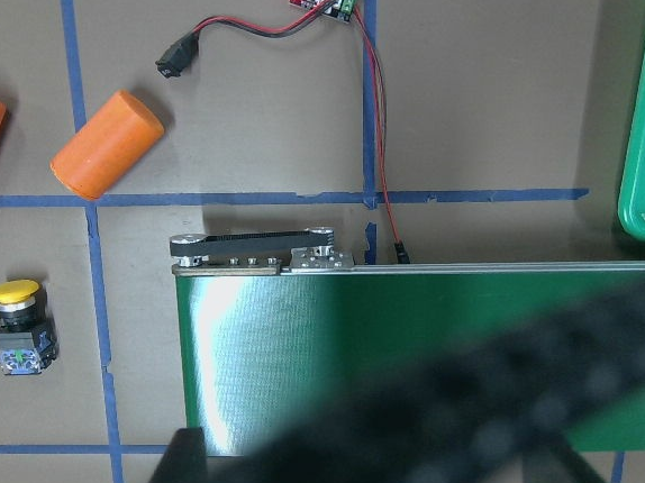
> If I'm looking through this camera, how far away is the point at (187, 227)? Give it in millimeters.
451 millimeters
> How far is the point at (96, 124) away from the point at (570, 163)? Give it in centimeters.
38.4 centimeters
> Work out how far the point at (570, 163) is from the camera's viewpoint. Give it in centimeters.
43.9 centimeters
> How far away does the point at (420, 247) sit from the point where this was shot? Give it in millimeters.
453 millimeters
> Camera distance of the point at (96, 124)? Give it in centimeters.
40.2 centimeters
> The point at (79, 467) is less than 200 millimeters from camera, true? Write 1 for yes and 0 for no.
0
